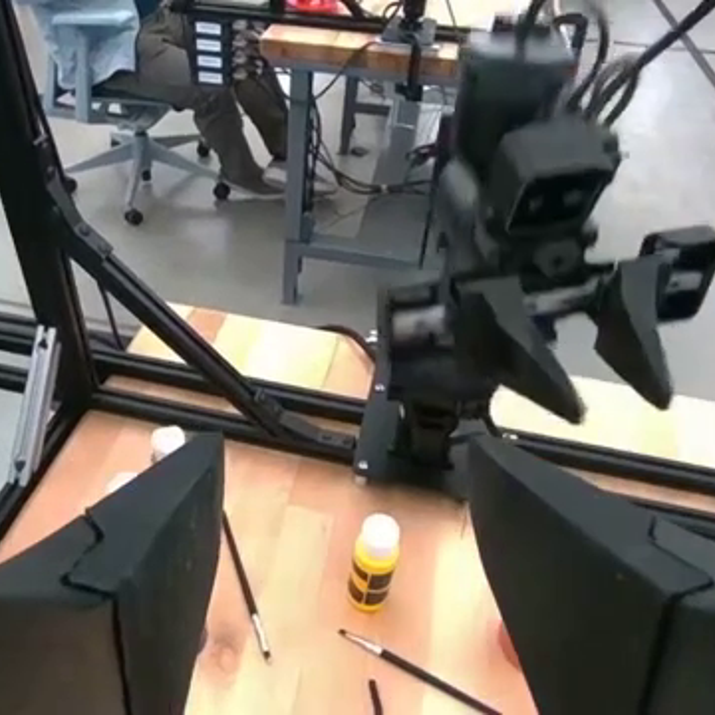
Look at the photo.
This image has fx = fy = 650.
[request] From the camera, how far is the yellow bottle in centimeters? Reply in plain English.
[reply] Looks like 48.2 centimeters.
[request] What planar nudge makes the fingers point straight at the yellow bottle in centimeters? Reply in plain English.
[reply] 4.7 centimeters to the right and 26.1 centimeters down.
